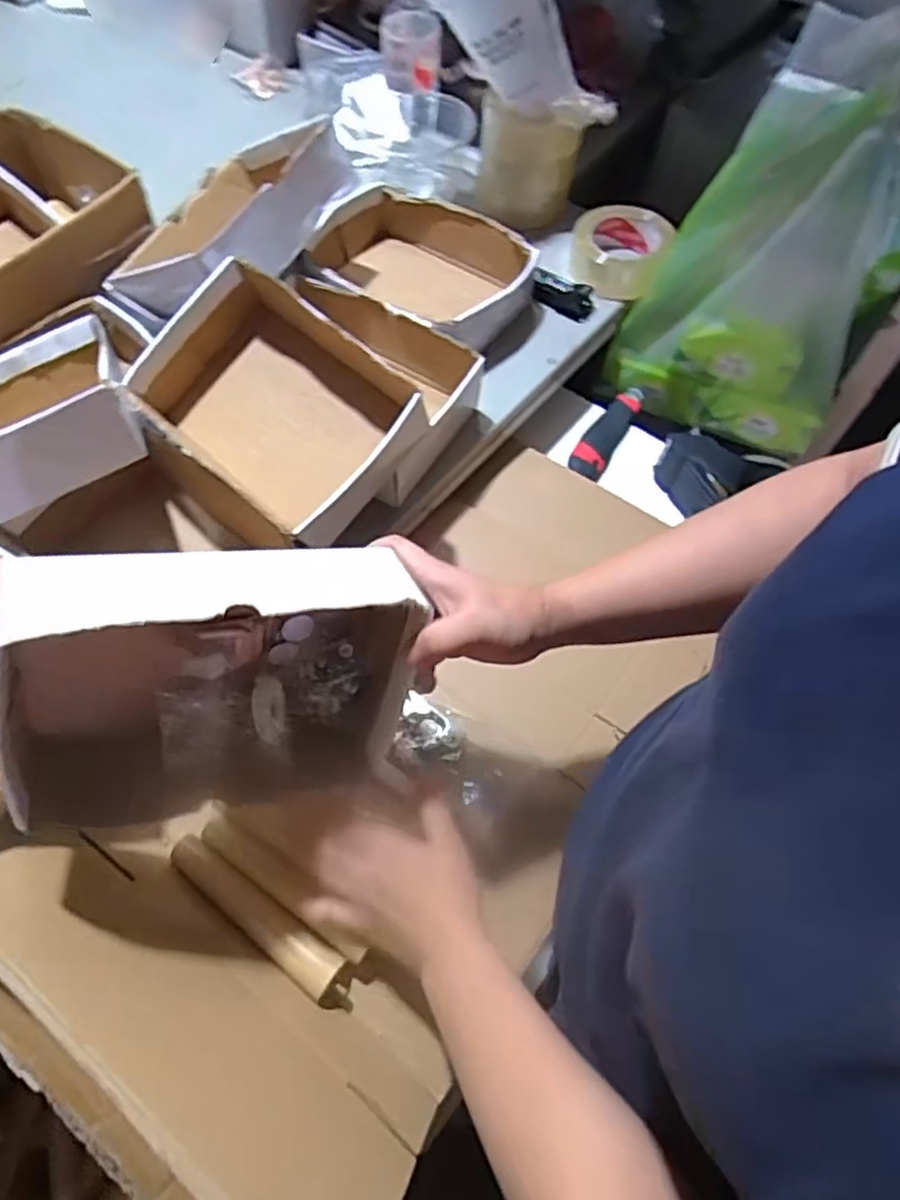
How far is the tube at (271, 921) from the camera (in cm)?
53.7
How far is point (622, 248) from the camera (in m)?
0.778
